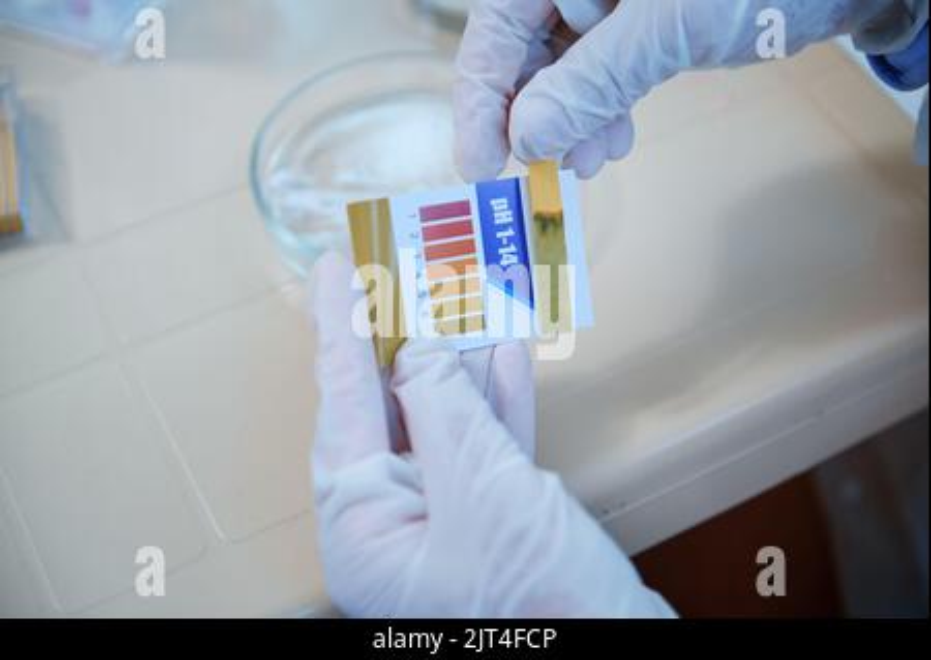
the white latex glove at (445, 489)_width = 8.9 cm
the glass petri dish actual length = 9.8 cm
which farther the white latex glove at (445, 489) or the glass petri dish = the glass petri dish
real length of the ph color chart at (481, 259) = 7.3 cm
